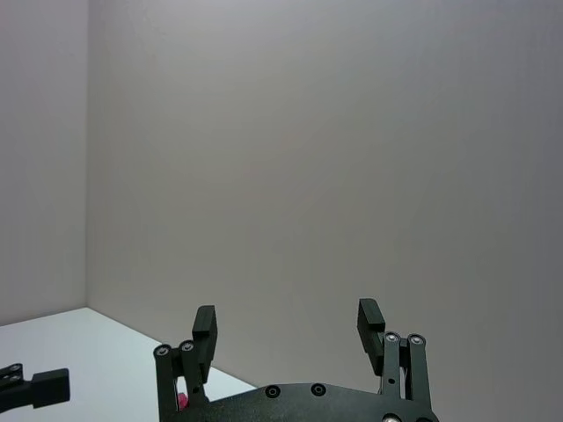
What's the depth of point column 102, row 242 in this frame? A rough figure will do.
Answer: 78cm
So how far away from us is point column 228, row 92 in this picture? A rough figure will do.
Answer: 54cm
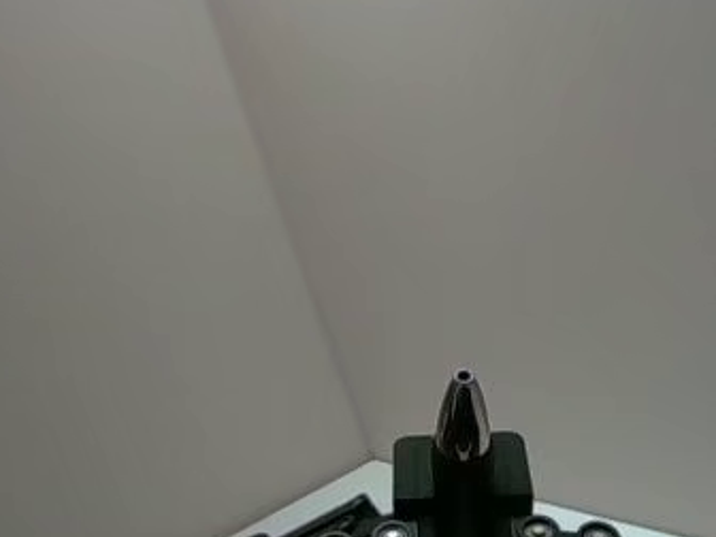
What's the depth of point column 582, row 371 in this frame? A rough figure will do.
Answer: 63cm
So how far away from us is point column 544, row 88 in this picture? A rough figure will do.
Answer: 56cm
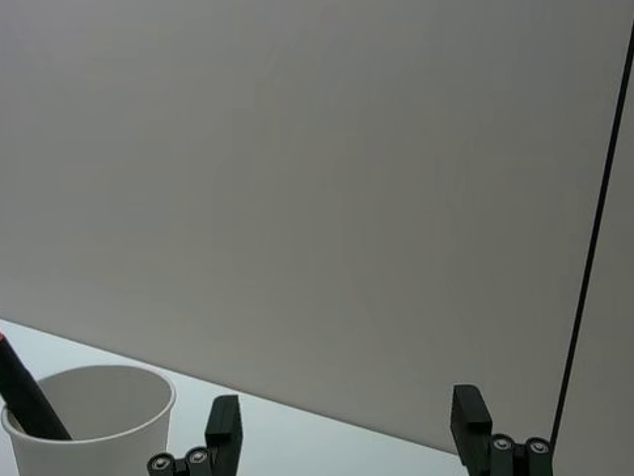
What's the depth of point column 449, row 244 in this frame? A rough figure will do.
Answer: 42cm
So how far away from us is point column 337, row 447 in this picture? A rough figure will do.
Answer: 45cm
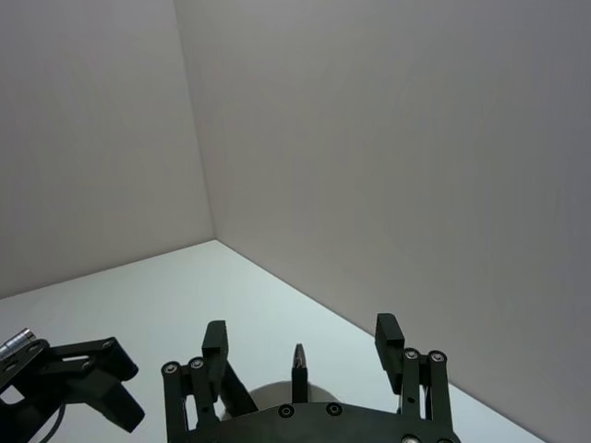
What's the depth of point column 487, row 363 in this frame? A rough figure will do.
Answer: 35cm
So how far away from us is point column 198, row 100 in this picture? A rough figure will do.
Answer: 81cm
